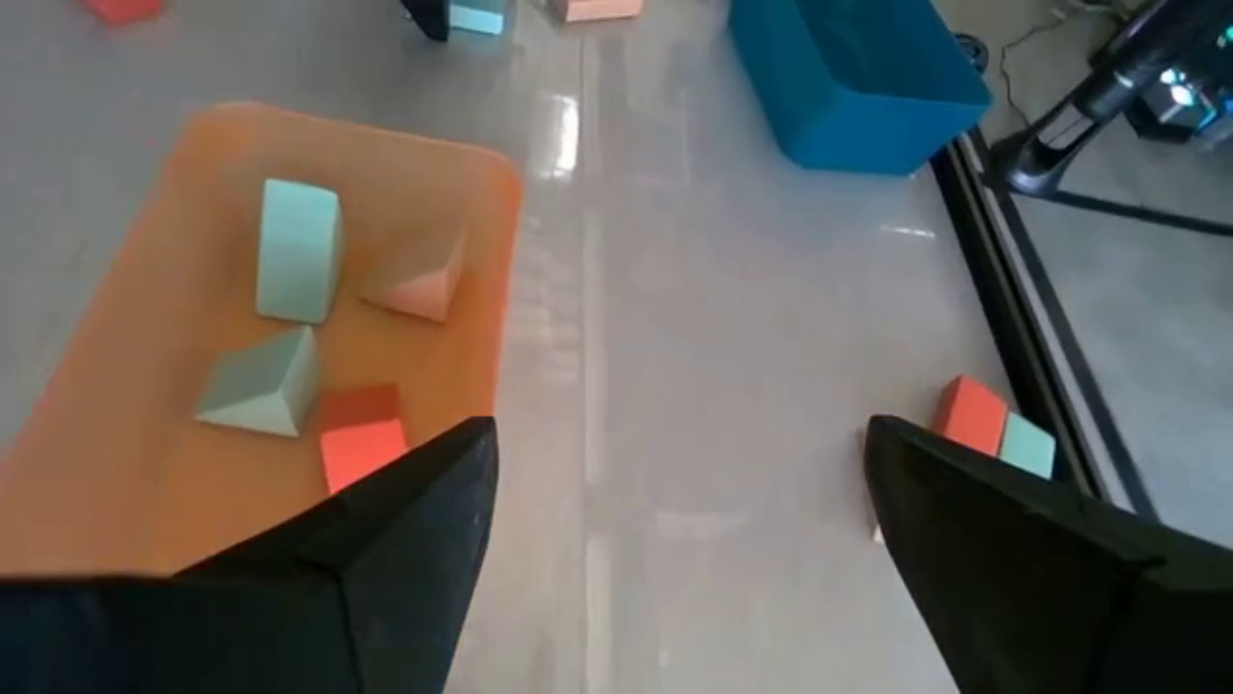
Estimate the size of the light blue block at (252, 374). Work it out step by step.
Physical span: about 4.0 cm
Edges: (215, 368), (318, 385)
Apparent span = sqrt((318 - 215)^2 + (385 - 368)^2) = 104 px
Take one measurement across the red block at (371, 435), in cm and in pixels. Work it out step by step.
Physical span: about 2.9 cm
Edges: (320, 444), (401, 430)
Apparent span = sqrt((401 - 320)^2 + (444 - 430)^2) = 82 px
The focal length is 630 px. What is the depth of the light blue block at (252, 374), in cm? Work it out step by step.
Distance from the camera = focal length * physical span / apparent span = 630 * 4.0 / 104 = 24.2 cm
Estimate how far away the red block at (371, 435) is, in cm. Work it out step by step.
Distance from the camera = focal length * physical span / apparent span = 630 * 2.9 / 82 = 22.3 cm
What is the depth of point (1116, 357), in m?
1.68
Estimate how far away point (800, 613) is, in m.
0.27
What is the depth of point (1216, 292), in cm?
195.6
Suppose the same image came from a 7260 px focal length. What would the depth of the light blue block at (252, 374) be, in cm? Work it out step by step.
Distance from the camera = focal length * physical span / apparent span = 7260 * 4.0 / 104 = 279.2 cm
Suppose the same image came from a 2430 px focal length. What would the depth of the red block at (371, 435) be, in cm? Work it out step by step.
Distance from the camera = focal length * physical span / apparent span = 2430 * 2.9 / 82 = 85.9 cm
